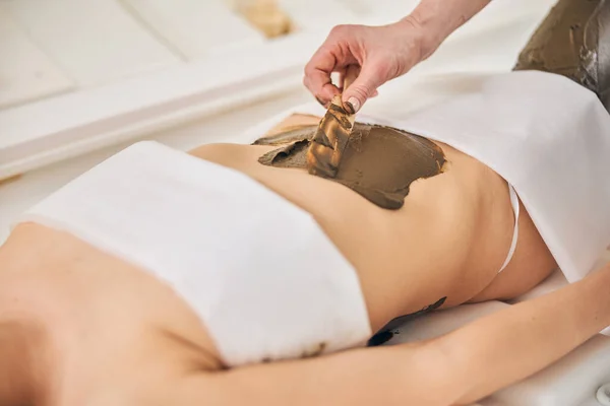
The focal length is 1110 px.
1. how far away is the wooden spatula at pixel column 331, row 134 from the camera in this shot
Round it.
Roughly 121 centimetres.
